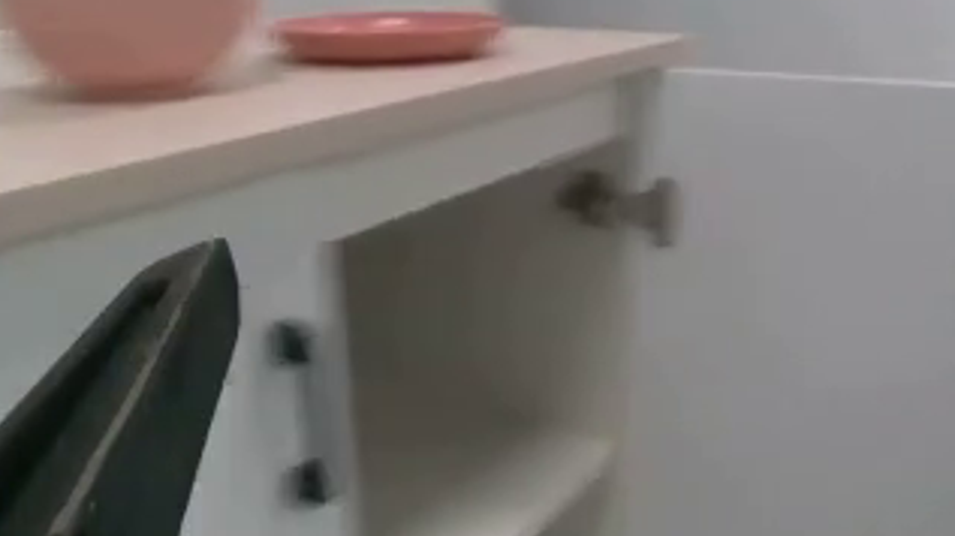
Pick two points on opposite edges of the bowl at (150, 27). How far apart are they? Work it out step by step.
True size ≈ 12.2 cm
Edge pixels: (7, 27), (248, 27)
Size in the image = 248 - 7 = 241 px
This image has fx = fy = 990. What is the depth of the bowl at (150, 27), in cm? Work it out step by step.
Depth = focal length × true size / size in the image = 990 × 12.2 / 241 = 50.1 cm
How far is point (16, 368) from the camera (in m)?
0.39
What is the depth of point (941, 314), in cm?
79.0
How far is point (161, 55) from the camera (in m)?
0.53
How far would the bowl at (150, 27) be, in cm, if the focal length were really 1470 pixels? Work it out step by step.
Depth = focal length × true size / size in the image = 1470 × 12.2 / 241 = 74.4 cm
